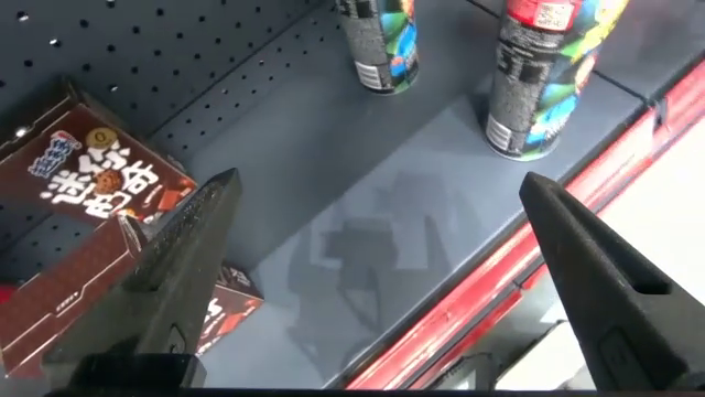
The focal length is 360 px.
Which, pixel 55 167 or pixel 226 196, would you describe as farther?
pixel 55 167

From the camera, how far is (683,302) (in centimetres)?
7.5

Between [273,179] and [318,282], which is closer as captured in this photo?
[318,282]

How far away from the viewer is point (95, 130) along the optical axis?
10.98 inches

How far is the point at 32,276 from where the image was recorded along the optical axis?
0.379 m

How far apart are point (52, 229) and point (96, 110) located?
0.553 ft

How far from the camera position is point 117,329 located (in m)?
0.069

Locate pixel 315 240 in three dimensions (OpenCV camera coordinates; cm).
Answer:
(-3.7, 3.5, 33.9)

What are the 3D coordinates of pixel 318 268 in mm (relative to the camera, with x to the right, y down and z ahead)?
(-32, 59, 328)

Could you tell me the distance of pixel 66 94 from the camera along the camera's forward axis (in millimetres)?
267

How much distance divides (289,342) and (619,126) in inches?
13.68

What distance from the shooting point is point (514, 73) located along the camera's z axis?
243 mm

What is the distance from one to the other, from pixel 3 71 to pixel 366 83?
0.961 feet

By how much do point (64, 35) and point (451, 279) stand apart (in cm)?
35.5

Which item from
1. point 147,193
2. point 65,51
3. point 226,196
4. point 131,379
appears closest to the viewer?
point 131,379

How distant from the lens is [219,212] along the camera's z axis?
10.7cm

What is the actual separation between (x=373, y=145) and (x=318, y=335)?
188 millimetres

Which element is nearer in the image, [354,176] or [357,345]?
[357,345]

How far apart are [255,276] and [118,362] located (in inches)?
11.11

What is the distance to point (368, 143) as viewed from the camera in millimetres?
367

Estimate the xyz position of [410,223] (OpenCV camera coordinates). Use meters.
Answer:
(0.050, 0.018, 0.327)

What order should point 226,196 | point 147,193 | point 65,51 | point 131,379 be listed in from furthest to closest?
point 147,193 > point 65,51 > point 226,196 > point 131,379

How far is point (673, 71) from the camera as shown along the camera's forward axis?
0.337m
